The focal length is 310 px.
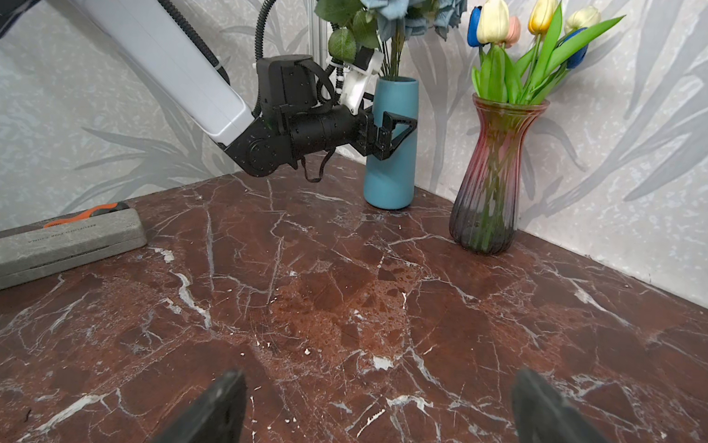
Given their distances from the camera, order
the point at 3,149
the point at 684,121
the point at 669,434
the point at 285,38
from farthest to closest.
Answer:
the point at 285,38 → the point at 3,149 → the point at 684,121 → the point at 669,434

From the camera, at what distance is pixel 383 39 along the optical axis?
397mm

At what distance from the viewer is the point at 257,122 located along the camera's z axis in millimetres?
386

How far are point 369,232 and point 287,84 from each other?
9.82 inches

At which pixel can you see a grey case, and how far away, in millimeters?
[60,249], 432 millimeters

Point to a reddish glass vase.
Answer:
[497,174]

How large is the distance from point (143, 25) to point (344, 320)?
0.341 m

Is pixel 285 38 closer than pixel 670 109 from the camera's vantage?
No

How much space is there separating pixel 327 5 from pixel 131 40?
23.5 centimetres

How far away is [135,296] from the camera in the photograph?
0.405 m

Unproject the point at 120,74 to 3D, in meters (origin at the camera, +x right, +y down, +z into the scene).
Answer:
(-0.432, -0.258, 0.605)

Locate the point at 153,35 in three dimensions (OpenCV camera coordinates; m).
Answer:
(-0.187, -0.165, 0.301)

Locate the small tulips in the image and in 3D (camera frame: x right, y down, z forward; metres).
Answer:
(542, 15), at (0.241, -0.247, 0.372)

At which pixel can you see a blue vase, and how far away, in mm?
(391,183), 570 mm

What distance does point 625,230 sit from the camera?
1.536 ft

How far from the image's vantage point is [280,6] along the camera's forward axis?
743 mm

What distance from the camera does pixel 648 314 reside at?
0.383 meters

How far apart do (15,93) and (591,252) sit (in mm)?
979

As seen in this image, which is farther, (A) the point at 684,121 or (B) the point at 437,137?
(B) the point at 437,137

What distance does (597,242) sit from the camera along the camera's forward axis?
502 mm

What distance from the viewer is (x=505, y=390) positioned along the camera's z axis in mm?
303
